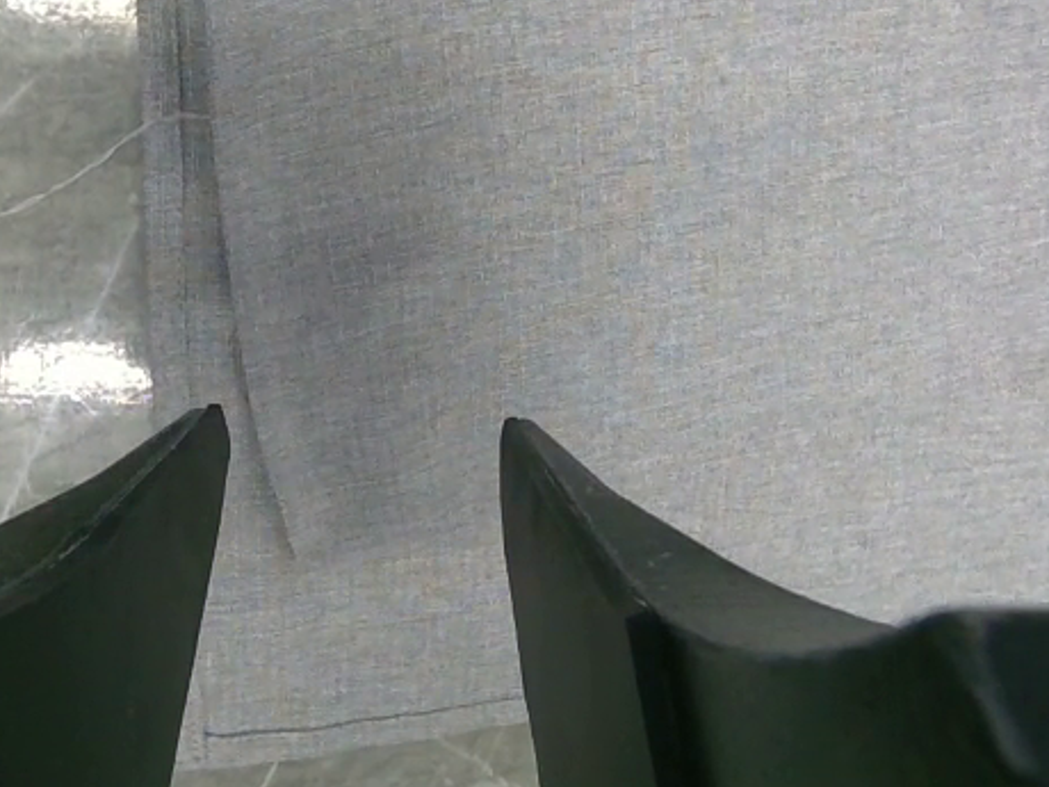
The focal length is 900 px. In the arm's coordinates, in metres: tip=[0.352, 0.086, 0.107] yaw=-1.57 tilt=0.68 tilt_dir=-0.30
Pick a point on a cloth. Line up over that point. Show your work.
Cloth: pixel (664, 117)
Spot straight below the gripper: (294, 311)
Offset right in the picture ≈ 0.103 m
Offset up in the picture ≈ 0.052 m
Picture right, in the arm's axes = (cos(yaw), sin(yaw)) = (cos(-1.57), sin(-1.57)) = (0.001, -1.000)
Picture up, in the arm's axes = (-sin(yaw), cos(yaw)) = (1.000, 0.001)
Move = offset right * picture right + offset up * picture up = 0.103 * (0.001, -1.000) + 0.052 * (1.000, 0.001) = (0.052, -0.103) m
Target = tip + move = (0.352, 0.086) + (0.052, -0.103) = (0.404, -0.017) m
Distance to move = sqrt(0.052^2 + (-0.103)^2) = 0.115 m
Lined up to begin with (within 0.02 m)? 0.115 >= 0.02, so no
